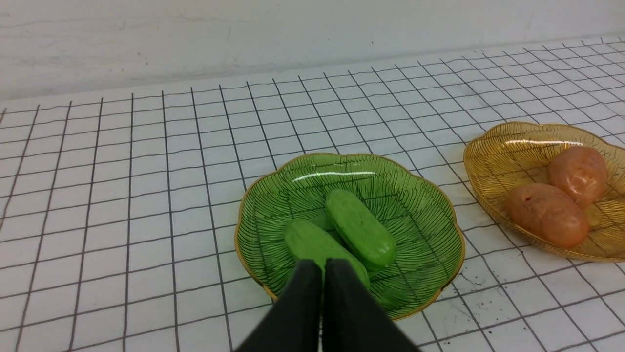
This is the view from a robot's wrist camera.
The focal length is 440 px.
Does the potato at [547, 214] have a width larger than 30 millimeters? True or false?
true
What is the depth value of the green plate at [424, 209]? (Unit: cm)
around 53.1 centimeters
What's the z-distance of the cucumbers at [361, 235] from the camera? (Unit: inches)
around 18.1 inches
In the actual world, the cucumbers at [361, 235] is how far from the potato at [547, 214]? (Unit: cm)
around 20.5 centimeters
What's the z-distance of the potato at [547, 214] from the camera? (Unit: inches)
around 18.9 inches
